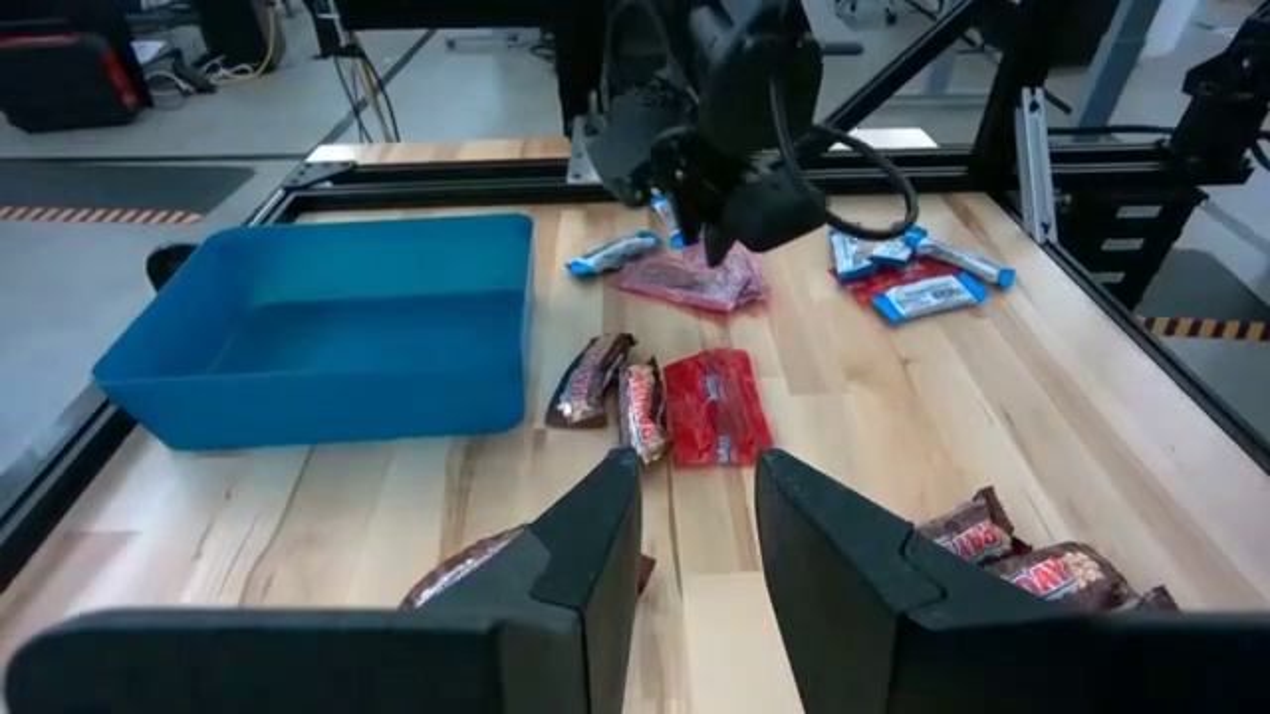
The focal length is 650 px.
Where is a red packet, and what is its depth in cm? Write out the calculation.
Position in the image: (721, 435)
Endpoints: (666, 414), (759, 403)
Span in the image = √((759 − 666)² + (414 − 403)²) = 94 px
Actual span ≈ 6.3 cm
Depth = focal length × actual span ÷ span in the image = 650 × 6.3 ÷ 94 = 43.6 cm
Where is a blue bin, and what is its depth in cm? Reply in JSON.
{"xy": [338, 330], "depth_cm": 51.0}
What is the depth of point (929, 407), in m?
0.434
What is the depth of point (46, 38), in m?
2.965
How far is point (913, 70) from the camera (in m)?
0.598
